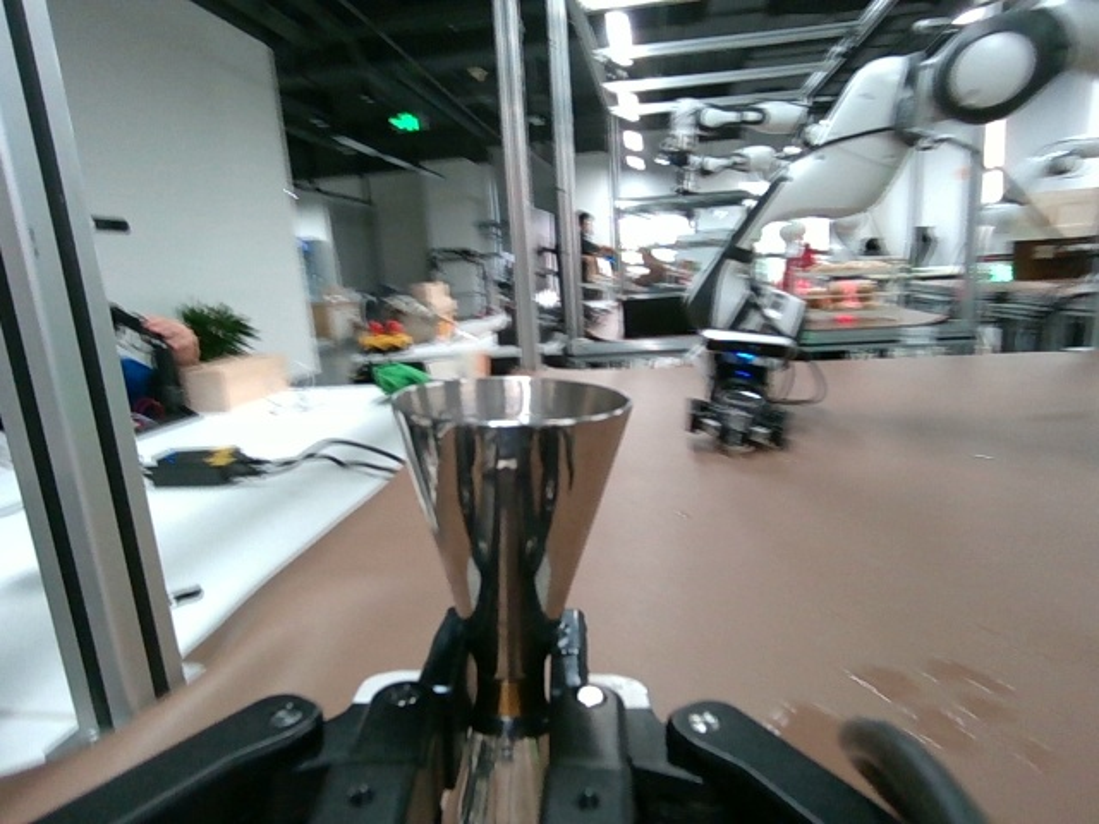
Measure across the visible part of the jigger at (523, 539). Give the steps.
Real span ≈ 8.1 cm
Endpoints: (509, 378), (543, 768)
Span in pixels = sqrt((543 - 509)^2 + (768 - 378)^2) = 391 px
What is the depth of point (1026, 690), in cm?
35.1
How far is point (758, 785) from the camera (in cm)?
9.5
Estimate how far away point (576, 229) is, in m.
2.048
